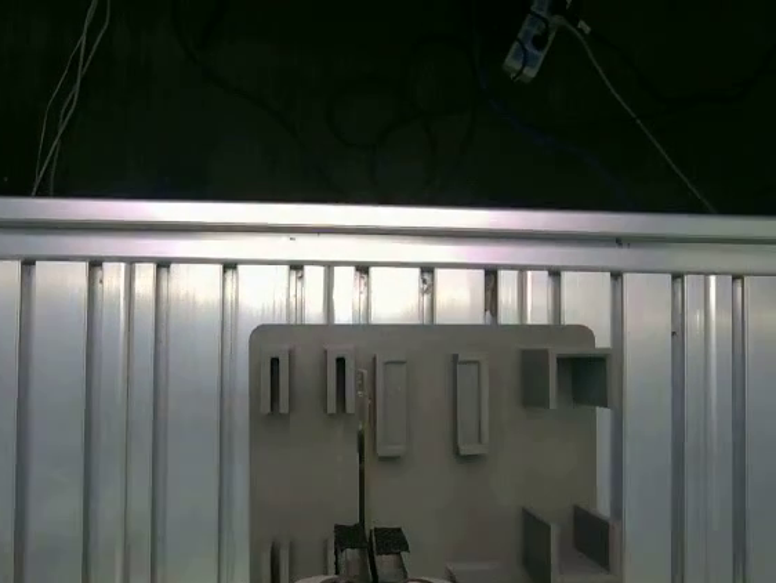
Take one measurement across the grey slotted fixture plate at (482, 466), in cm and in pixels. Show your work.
Actual size ~ 20.5 cm
Edge pixels: (251, 457), (594, 457)
Size in pixels = 594 - 251 = 343 px
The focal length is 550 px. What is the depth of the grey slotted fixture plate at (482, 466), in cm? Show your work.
Distance from the camera = focal length * actual size / size in pixels = 550 * 20.5 / 343 = 32.9 cm
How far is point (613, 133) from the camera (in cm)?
119.9
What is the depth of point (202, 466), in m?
0.325
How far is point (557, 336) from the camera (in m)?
0.329
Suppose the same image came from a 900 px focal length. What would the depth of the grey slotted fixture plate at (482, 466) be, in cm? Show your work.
Distance from the camera = focal length * actual size / size in pixels = 900 * 20.5 / 343 = 53.8 cm
